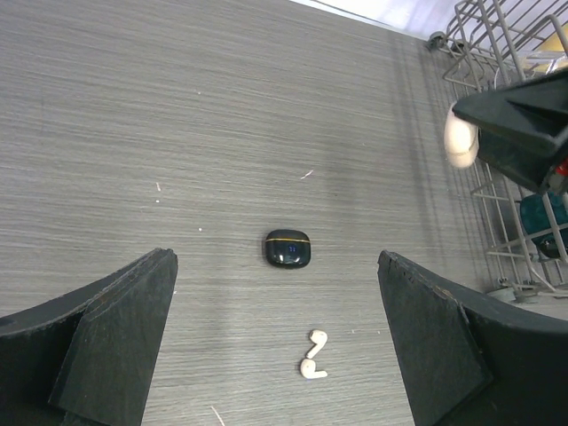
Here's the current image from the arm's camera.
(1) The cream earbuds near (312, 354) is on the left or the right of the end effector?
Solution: right
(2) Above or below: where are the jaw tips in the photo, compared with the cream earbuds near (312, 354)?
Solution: above
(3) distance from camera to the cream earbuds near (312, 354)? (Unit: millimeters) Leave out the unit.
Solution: 369
